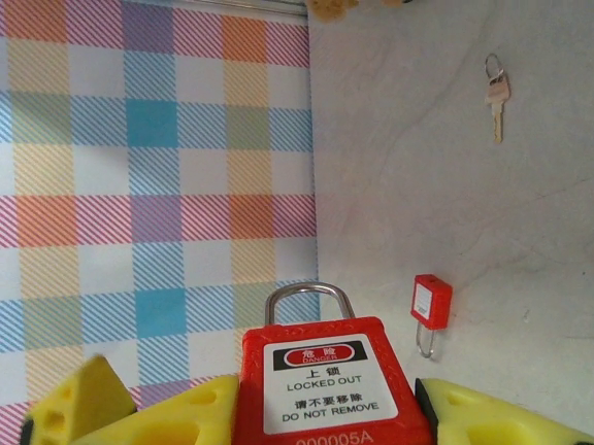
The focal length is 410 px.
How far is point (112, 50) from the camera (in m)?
0.718
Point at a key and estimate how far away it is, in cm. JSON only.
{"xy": [498, 95], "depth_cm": 32.2}
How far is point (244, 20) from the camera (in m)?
0.793
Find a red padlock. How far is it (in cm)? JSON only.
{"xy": [331, 421], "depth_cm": 7.8}
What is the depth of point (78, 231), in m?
0.702
